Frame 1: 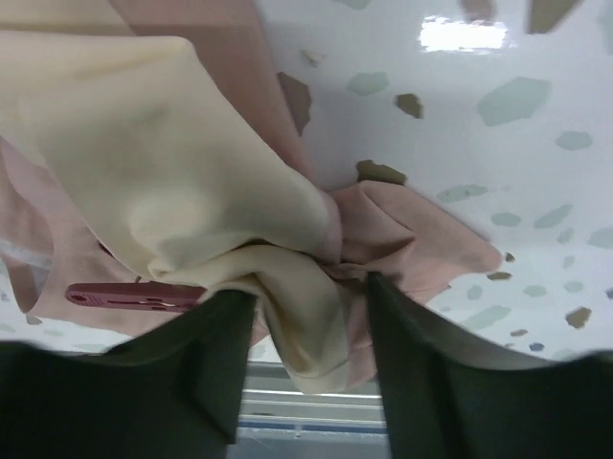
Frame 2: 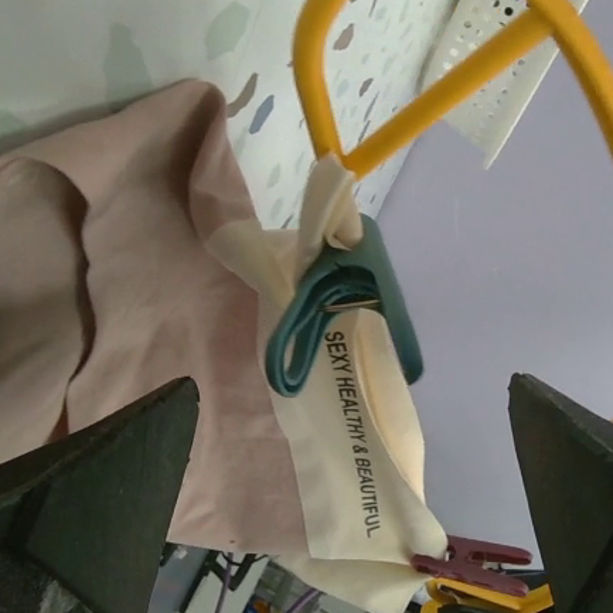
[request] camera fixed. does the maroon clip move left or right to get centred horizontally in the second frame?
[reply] left
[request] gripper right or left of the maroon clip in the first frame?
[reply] right
